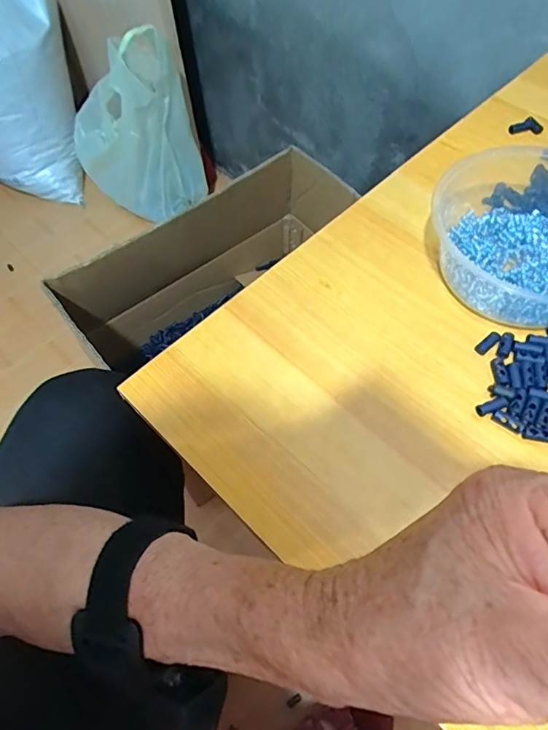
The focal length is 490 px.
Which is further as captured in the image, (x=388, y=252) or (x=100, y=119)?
(x=100, y=119)

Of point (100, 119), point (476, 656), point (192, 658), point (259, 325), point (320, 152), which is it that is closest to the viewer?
point (476, 656)

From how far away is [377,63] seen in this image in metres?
0.704

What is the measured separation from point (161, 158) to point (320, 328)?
2.521 ft

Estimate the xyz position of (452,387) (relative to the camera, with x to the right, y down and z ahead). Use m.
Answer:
(0.117, 0.015, 0.319)

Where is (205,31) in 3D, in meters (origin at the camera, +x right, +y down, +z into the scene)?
(-0.130, -0.629, 0.918)

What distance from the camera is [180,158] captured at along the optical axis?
97.6cm

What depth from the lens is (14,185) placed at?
1.113 metres

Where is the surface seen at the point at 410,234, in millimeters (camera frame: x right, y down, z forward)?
(110, -105, 393)

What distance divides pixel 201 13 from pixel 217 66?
98 mm

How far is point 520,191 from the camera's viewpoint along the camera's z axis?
41.1 cm

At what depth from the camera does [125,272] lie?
0.736 metres

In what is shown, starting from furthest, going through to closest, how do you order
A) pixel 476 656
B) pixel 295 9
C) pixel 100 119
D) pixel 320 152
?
pixel 100 119 > pixel 320 152 > pixel 295 9 > pixel 476 656

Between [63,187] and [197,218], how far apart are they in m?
0.559

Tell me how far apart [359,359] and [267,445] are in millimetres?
90

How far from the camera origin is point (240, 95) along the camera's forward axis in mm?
963

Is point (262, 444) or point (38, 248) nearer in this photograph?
point (262, 444)

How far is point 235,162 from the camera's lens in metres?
1.110

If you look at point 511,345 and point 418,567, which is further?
point 511,345

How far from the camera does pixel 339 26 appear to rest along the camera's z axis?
0.713 metres

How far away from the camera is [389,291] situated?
367 millimetres

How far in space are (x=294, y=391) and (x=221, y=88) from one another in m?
0.914
